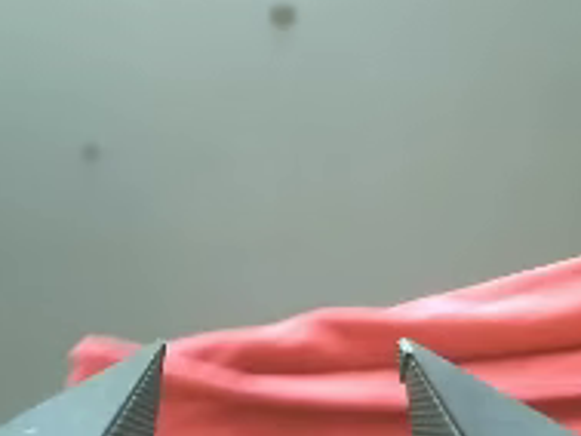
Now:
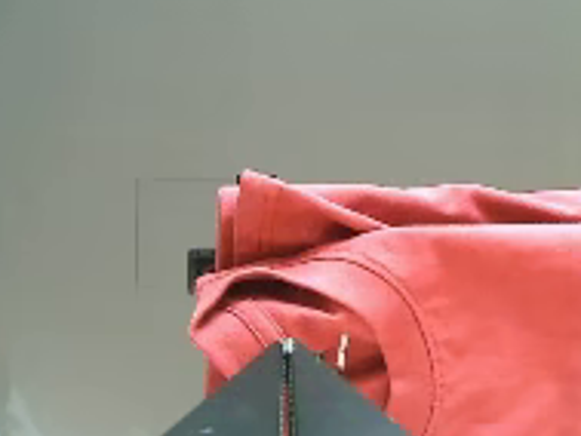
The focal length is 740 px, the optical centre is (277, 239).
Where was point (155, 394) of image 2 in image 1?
out of view
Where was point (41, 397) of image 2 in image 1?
out of view
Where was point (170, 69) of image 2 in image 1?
[64, 269]
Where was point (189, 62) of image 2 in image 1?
[78, 260]
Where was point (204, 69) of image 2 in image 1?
[92, 262]
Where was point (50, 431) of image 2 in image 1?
out of view
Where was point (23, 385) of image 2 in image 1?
out of view
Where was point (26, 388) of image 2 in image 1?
out of view
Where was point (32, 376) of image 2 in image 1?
out of view
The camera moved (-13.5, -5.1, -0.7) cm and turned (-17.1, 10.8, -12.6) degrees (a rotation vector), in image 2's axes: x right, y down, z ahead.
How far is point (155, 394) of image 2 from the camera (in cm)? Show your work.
Same point in image 1: out of view, so can't triangulate
Estimated depth ≈ 43.0 cm
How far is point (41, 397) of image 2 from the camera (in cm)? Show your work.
Same point in image 1: out of view, so can't triangulate
Estimated depth ≈ 43.1 cm
